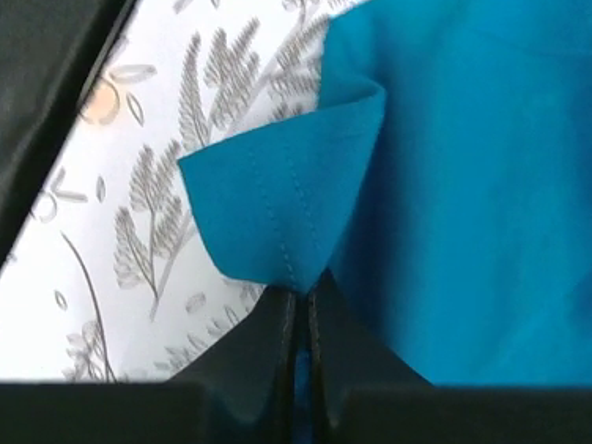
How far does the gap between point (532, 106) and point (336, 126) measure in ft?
0.172

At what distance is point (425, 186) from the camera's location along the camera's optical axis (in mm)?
143

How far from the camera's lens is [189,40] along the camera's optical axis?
145 millimetres

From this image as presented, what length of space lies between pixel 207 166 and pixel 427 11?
6.4 cm

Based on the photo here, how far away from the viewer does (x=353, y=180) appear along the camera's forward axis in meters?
0.126

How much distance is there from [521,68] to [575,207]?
3.5 cm

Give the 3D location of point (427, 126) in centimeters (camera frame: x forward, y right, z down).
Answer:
(14.2, 3.0, -2.2)

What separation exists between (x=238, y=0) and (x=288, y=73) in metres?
0.020

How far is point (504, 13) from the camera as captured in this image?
5.55 inches

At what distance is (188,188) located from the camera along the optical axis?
0.121 metres

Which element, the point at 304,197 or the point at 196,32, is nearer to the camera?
the point at 304,197

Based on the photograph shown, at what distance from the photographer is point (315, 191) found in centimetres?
12.3

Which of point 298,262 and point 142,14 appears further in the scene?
point 142,14

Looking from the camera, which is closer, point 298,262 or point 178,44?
point 298,262

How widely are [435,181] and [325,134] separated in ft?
0.109

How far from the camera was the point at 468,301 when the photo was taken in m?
0.148

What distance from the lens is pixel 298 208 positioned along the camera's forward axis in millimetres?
121

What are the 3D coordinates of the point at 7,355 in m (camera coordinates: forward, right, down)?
(0.159, -0.073, 0.034)

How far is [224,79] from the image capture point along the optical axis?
5.76 inches

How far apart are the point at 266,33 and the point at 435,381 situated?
0.303 feet

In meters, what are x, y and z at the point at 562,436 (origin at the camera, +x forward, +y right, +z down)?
(0.032, 0.014, 0.011)
